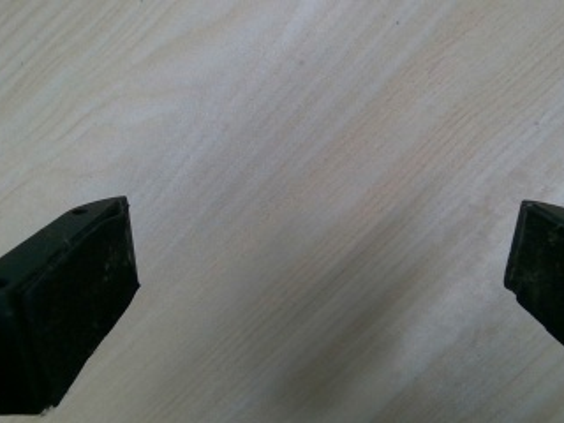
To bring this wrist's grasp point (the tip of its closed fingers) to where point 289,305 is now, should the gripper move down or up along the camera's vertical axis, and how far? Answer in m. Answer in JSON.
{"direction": "down", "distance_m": 0.026}

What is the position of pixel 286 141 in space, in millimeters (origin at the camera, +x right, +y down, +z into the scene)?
(2, -25, 139)

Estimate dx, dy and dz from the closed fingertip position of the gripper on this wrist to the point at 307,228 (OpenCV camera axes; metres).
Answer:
(-0.004, -0.002, 0.024)

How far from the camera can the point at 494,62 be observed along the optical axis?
133mm

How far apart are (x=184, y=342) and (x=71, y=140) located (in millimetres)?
87

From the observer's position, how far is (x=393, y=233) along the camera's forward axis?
5.28 inches

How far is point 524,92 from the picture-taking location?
0.132 m

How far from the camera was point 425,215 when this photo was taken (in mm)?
133

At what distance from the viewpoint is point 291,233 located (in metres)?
0.138

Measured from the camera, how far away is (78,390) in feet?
0.472

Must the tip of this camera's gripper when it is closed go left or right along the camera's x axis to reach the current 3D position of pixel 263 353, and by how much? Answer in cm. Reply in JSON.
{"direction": "left", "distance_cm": 2.0}

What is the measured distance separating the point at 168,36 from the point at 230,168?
0.056 metres

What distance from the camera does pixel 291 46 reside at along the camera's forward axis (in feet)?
0.461

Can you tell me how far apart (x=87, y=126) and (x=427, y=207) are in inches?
5.10

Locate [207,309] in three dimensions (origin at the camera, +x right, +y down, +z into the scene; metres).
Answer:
(-0.027, 0.035, 0.140)

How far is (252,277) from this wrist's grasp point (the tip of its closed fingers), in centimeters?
3.8

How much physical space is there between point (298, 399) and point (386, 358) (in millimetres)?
34

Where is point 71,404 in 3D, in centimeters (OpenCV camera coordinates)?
(-7.8, 7.2, 14.4)

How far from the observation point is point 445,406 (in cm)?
13.0

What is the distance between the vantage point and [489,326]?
0.130 m

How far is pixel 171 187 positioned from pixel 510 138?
12.3 cm

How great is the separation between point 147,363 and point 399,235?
0.103m
